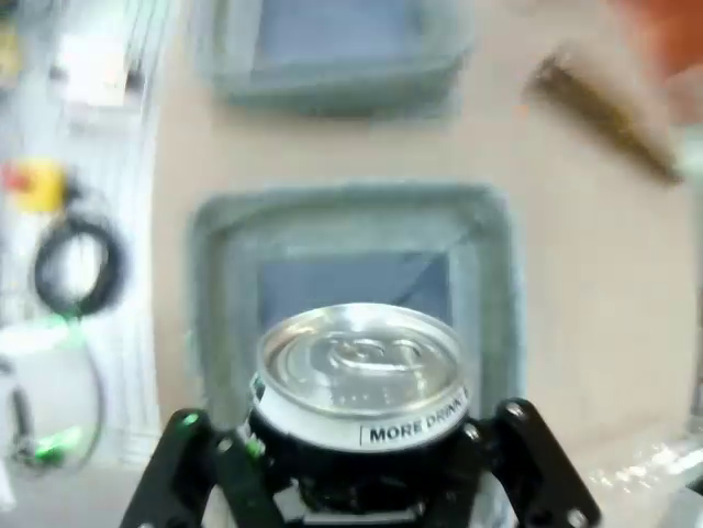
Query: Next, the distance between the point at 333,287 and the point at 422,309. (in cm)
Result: Around 7.6 centimeters
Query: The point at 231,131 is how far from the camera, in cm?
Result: Around 34.0 centimeters
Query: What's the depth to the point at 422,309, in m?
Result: Around 0.326 meters
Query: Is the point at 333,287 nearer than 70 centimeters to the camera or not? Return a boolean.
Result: True
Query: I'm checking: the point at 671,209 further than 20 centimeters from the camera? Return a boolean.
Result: True
